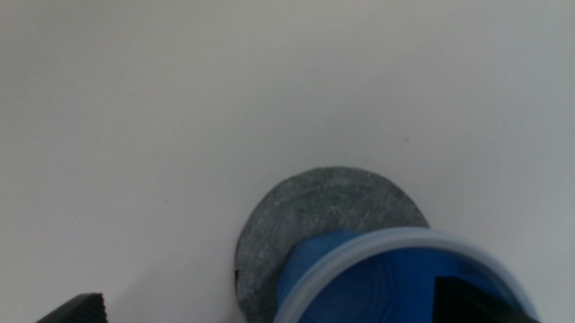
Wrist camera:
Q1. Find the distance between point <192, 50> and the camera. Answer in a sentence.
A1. Point <192, 50> sits 161 mm from the camera.

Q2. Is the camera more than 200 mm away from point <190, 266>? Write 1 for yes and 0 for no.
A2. 0

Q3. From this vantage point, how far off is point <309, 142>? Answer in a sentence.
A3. Measured from the camera, point <309, 142> is 169 mm away.

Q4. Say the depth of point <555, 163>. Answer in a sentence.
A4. In this image, the depth of point <555, 163> is roughly 183 mm.

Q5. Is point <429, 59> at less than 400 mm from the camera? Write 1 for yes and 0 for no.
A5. 1

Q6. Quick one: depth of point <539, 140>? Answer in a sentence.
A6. The scene depth at point <539, 140> is 181 mm.

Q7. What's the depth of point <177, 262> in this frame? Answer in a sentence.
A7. The distance between the lens and point <177, 262> is 163 mm.

